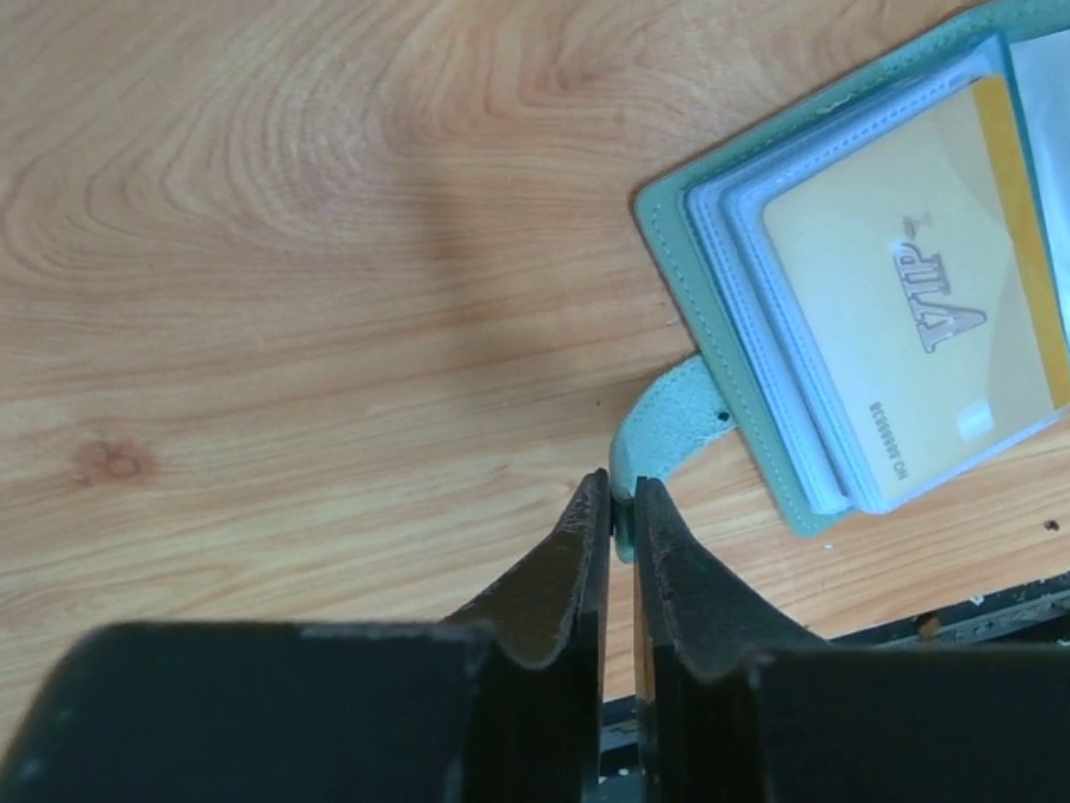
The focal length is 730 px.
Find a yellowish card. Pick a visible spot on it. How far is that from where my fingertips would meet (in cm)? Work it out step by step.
Where the fingertips would meet: pixel (623, 493), depth ≈ 14.9 cm
Yellowish card: pixel (905, 233), depth ≈ 15.2 cm
Forward = object depth - fingertip depth = 15.2 - 14.9 = 0.3 cm
Right of the fingertips ≈ 6.0 cm
Down from the fingertips ≈ -5.4 cm
Straight-line distance = √(forward² + right² + down²) = √(0.3² + 6.0² + (-5.4)²) = 8.1 cm
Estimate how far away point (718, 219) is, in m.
0.148
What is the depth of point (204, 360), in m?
0.149
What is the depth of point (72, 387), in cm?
14.6
